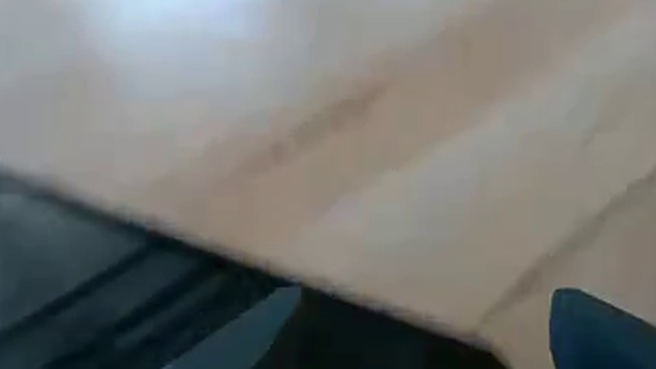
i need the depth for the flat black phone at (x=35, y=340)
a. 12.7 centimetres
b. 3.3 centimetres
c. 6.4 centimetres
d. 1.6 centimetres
a
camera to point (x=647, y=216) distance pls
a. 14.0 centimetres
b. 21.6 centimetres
a
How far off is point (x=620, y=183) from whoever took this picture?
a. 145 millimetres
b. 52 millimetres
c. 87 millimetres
a
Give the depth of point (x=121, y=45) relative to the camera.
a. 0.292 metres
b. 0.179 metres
b
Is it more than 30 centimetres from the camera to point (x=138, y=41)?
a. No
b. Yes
a
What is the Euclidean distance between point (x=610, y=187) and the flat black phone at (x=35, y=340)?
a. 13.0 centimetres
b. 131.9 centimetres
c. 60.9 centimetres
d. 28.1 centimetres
a
